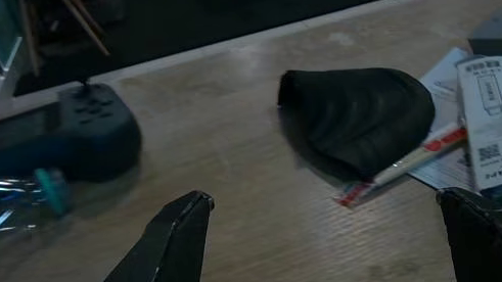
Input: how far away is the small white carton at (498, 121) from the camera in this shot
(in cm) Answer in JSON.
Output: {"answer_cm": 22.2}
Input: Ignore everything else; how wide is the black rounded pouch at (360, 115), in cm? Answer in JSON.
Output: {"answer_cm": 9.9}
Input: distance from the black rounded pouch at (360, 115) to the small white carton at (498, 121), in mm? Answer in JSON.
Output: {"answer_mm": 83}
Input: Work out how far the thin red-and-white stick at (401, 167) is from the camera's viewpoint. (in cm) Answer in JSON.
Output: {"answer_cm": 24.3}
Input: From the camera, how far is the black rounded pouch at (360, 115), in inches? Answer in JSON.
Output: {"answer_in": 10.7}
